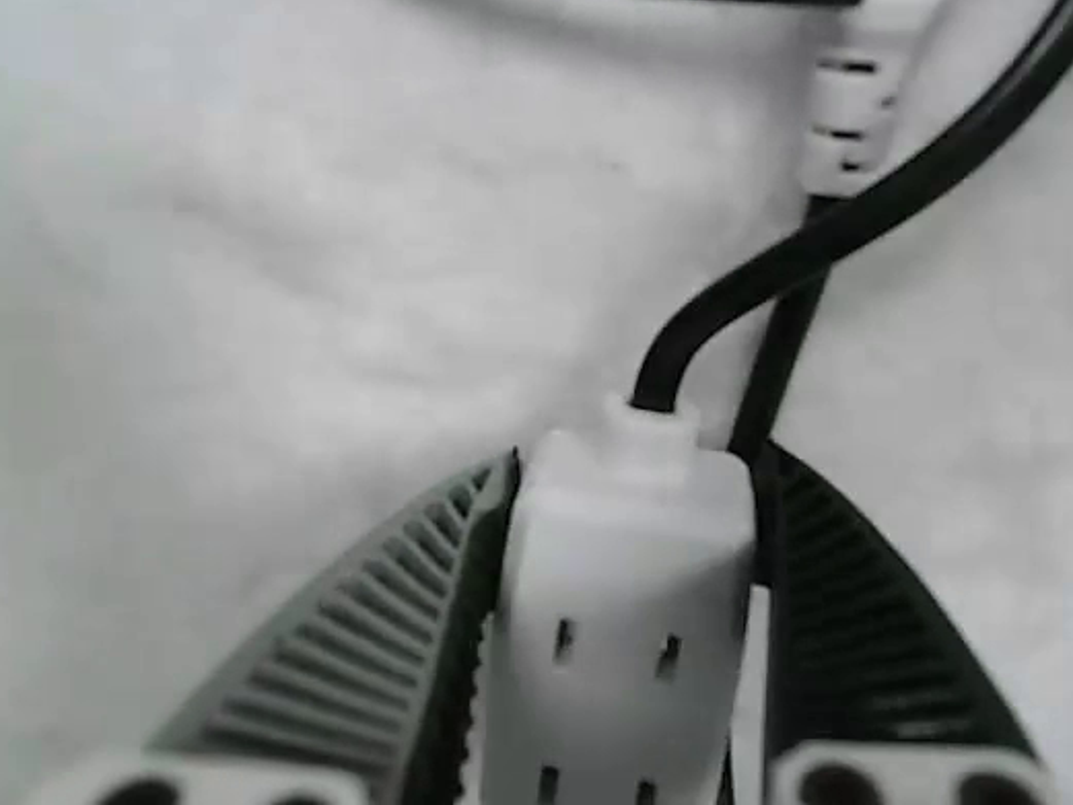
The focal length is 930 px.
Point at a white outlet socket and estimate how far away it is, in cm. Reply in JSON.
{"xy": [618, 612], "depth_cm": 10.0}
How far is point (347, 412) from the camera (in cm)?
13.1
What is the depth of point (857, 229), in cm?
9.7
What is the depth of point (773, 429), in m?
0.130
